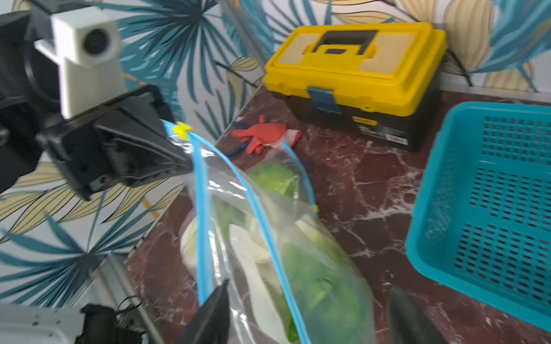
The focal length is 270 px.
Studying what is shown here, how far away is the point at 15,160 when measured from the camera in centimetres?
28.8

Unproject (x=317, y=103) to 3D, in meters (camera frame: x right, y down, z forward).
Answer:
(0.090, -0.136, 0.548)

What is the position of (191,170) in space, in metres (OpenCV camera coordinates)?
(-0.067, -0.003, 0.232)

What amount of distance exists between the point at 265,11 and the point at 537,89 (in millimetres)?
685

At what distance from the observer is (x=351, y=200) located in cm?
53.7

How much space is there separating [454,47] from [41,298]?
1119 mm

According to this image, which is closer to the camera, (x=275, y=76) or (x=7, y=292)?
(x=275, y=76)

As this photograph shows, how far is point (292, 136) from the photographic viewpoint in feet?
2.301

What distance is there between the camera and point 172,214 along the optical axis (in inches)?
31.91

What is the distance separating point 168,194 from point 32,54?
0.698 m

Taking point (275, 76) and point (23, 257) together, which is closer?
point (275, 76)

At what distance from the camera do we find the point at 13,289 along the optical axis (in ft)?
2.433

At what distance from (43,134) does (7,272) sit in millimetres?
696

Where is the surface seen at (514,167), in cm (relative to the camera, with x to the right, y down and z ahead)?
(39.0, -0.6, 40.0)

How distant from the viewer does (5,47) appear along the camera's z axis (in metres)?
0.243

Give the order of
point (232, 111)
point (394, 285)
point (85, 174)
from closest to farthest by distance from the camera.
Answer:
point (85, 174) < point (394, 285) < point (232, 111)

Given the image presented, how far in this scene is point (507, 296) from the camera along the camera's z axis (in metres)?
0.345

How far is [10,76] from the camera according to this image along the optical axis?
253 millimetres

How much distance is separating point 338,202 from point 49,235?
71.0 cm

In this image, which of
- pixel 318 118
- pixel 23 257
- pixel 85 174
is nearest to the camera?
pixel 85 174

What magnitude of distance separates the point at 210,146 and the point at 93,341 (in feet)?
1.553

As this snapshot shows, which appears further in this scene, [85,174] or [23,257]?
[23,257]

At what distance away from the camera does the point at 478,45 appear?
18.10 inches
